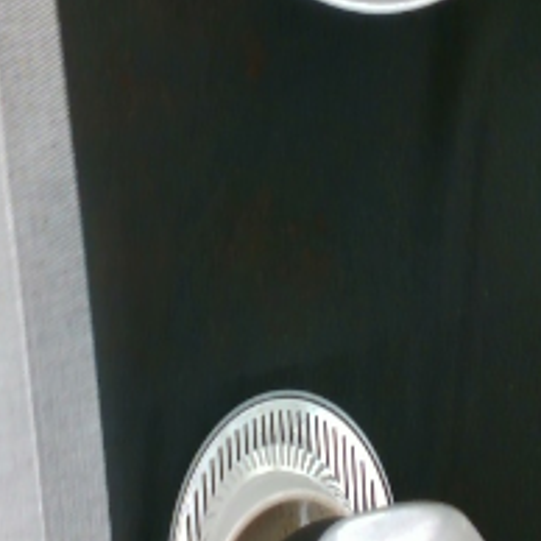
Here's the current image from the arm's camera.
I'd like the distance from the camera to the spot at (391,503). (in metres)
0.451 metres

In terms of distance to the camera, which is greater: the spot at (458,151) or the spot at (283,506)?
the spot at (458,151)

What is the distance between the camera and the spot at (37,182)? (in metres)
0.450 metres

